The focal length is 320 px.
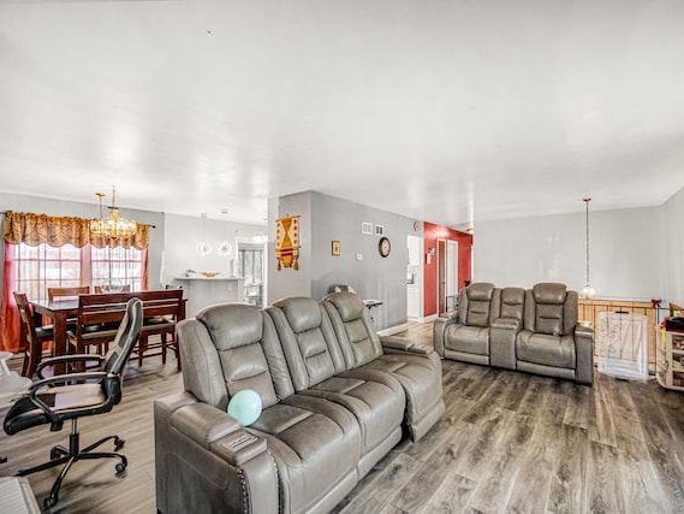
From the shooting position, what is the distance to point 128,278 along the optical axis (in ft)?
21.4

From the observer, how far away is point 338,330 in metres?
2.89

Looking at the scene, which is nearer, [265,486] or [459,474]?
[265,486]

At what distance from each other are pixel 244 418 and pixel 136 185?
13.7 feet

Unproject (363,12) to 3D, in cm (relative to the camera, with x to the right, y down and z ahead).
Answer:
(10, -108, 141)

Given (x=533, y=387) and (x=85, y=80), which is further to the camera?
(x=533, y=387)

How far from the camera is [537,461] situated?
88.6 inches

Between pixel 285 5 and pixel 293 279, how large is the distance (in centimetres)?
406

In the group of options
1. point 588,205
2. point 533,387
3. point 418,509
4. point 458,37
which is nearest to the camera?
point 458,37

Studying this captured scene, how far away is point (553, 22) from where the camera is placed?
4.71ft

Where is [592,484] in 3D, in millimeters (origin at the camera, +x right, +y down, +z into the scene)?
(1626, 1475, 2010)

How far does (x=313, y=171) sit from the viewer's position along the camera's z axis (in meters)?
3.84

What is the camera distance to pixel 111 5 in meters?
1.40

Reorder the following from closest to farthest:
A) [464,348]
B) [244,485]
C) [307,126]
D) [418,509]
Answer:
[244,485] → [418,509] → [307,126] → [464,348]

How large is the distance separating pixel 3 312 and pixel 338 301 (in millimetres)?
5574

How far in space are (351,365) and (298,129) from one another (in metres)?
2.08

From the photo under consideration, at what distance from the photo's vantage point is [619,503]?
6.03ft

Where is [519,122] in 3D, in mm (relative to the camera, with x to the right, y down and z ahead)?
(1410, -1063, 2464)

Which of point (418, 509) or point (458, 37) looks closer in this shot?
point (458, 37)

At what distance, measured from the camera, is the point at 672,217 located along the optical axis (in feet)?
16.4

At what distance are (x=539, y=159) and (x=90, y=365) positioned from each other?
21.3 feet

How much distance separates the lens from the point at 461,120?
247 cm

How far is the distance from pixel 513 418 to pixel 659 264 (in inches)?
214
